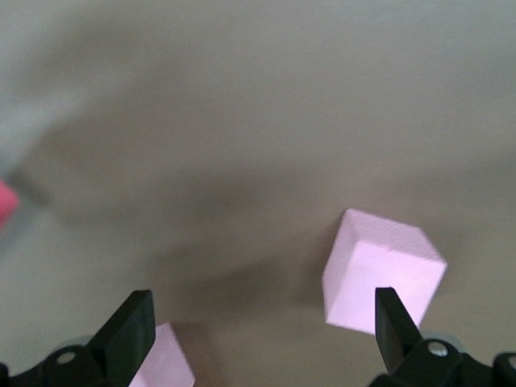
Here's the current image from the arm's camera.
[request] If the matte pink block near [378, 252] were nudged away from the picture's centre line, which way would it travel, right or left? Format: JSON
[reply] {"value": "right"}
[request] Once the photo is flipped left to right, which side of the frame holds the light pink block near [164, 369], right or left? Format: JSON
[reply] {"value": "right"}
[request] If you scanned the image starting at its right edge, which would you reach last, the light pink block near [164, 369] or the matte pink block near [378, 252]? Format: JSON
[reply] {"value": "the light pink block"}
